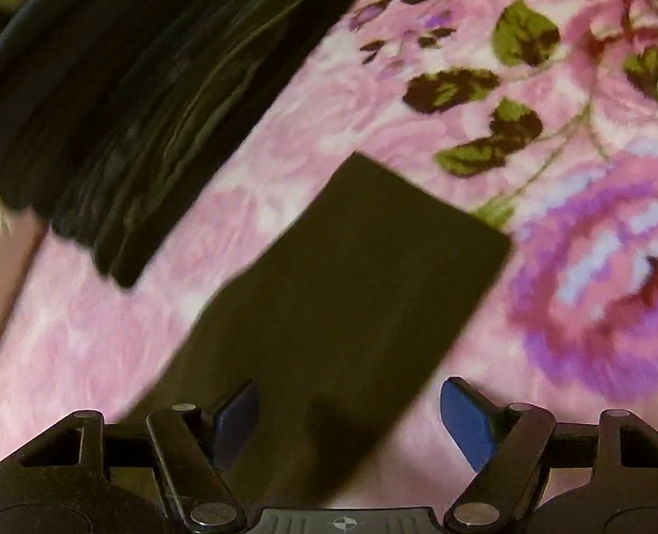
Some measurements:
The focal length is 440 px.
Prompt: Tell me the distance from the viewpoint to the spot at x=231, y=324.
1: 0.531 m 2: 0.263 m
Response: 2

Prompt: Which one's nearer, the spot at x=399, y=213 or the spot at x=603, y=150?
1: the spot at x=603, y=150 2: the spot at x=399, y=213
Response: 1

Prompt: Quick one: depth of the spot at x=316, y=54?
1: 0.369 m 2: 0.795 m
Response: 1

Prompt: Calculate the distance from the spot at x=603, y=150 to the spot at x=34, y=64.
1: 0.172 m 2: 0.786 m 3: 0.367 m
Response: 3

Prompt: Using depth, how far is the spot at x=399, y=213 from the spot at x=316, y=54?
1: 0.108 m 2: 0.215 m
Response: 2

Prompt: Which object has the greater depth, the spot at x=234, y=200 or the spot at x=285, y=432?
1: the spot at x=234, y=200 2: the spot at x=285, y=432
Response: 1

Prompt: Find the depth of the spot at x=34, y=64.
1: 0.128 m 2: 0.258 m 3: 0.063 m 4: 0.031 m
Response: 2

